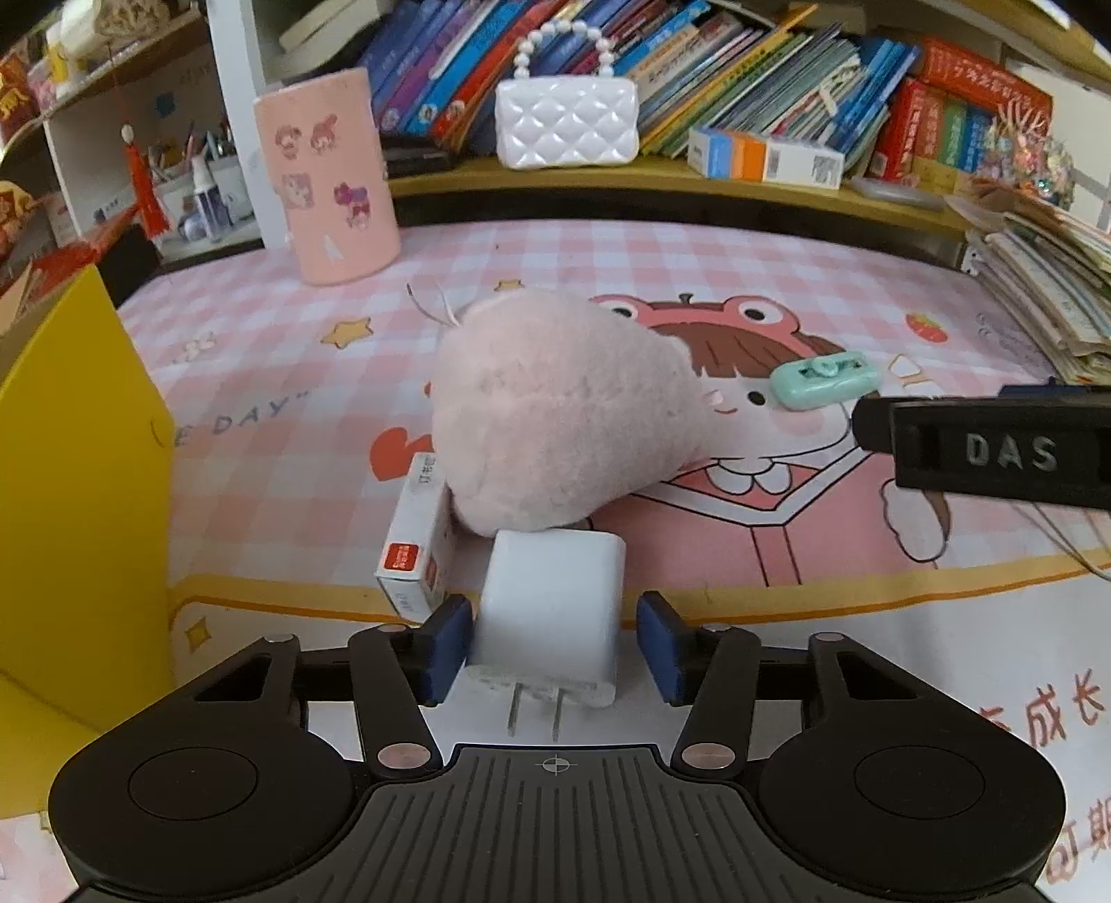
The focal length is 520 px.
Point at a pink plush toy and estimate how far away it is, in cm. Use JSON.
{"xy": [556, 410], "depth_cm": 13.9}
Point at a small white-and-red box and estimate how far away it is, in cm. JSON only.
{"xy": [421, 539], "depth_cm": 15.8}
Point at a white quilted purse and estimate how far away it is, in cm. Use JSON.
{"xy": [566, 126], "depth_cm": 36.5}
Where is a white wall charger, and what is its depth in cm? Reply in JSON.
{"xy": [549, 612], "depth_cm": 13.6}
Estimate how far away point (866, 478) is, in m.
0.208
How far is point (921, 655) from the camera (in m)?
0.150
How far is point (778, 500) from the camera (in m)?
0.202
